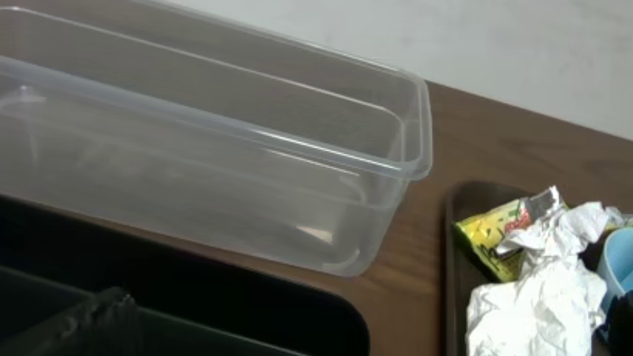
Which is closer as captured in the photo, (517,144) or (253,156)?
(253,156)

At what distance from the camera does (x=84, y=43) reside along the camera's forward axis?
0.380 m

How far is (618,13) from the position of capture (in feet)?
1.687

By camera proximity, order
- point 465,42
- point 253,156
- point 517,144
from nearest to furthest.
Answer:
point 253,156
point 517,144
point 465,42

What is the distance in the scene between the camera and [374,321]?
0.302 meters

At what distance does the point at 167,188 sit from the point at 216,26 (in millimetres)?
129

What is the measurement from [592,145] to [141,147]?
1.625 feet

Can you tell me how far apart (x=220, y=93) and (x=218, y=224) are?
0.114 m

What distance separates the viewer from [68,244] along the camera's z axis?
0.896 ft

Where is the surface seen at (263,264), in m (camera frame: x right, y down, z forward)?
(-0.032, 0.053, 0.321)

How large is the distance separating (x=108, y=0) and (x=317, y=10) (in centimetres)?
26.0

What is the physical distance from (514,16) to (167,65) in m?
0.381

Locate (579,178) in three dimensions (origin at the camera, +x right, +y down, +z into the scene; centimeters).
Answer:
(26.9, 0.1, 48.6)

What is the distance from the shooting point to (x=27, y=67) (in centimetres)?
25.2

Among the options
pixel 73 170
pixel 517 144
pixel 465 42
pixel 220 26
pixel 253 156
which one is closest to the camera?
pixel 253 156

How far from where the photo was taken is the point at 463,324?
307mm

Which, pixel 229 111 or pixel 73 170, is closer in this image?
pixel 73 170

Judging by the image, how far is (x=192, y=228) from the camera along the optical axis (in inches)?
12.50

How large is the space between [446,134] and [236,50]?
0.238 m

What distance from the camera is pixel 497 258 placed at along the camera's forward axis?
34.0 cm

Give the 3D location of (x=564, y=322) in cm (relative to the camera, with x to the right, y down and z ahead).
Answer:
(13.9, 8.2, 27.3)

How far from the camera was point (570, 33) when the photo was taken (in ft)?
1.758

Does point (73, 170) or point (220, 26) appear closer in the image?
point (73, 170)
